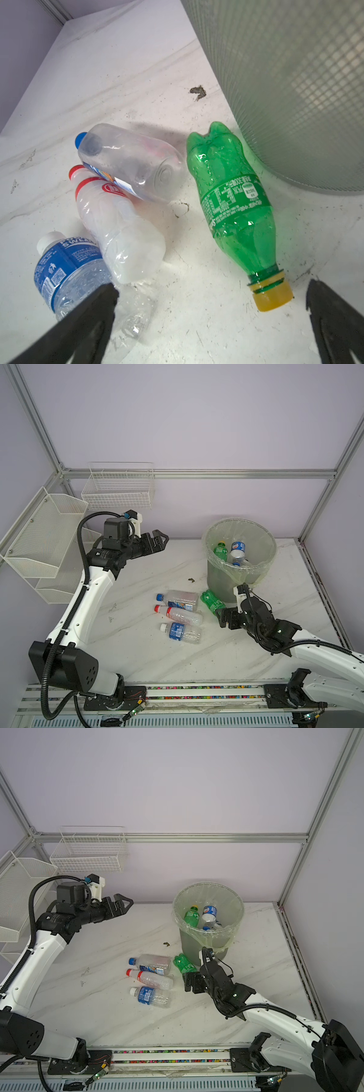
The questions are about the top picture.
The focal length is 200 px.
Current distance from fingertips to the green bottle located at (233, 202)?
Roughly 81 millimetres
